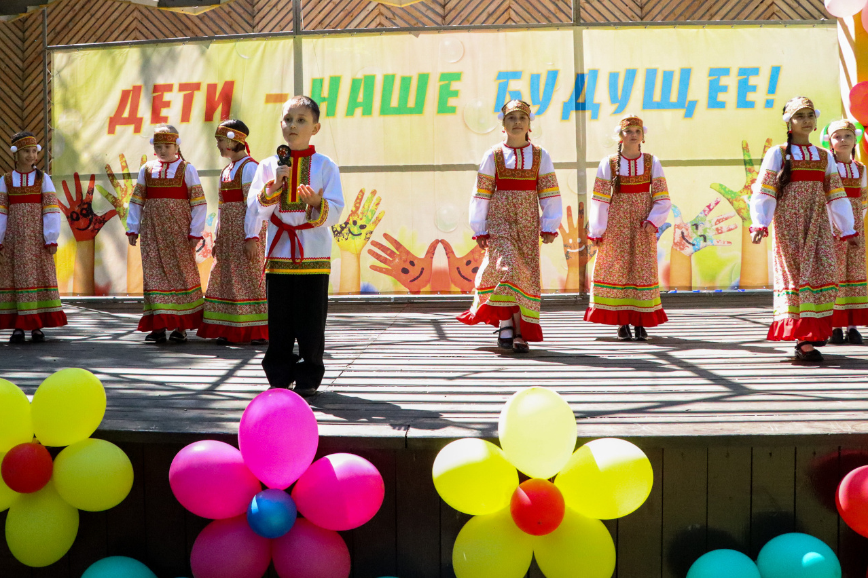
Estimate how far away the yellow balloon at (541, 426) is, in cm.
225.4
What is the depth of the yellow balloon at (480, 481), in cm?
226.4
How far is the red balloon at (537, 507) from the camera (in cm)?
226.0
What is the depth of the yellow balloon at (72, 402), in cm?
251.0
